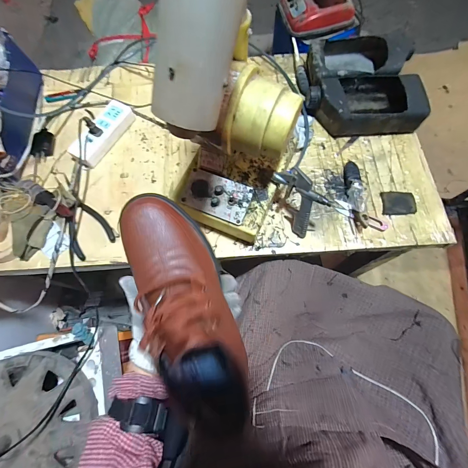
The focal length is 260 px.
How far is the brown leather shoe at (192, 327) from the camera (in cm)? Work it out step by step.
Opposite edges: (146, 193), (222, 434)
True size across the line of sight ~ 28.2 cm
Apparent size = sqrt((222 - 146)**2 + (434 - 193)**2) = 253 px
Depth = focal length * true size / apparent size = 260 * 28.2 / 253 = 29.0 cm
